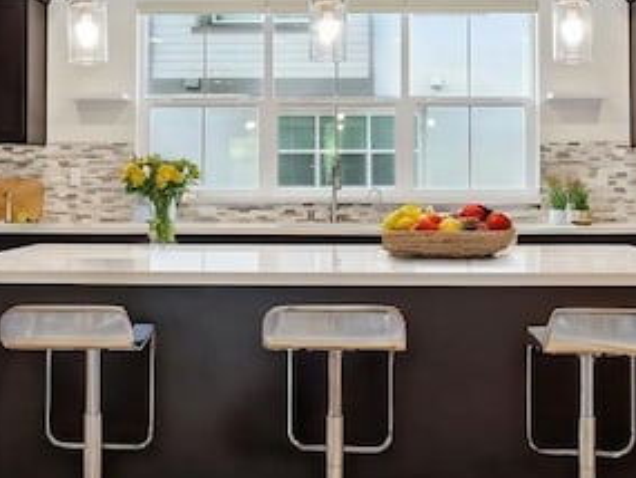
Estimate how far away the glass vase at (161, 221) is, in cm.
359.6
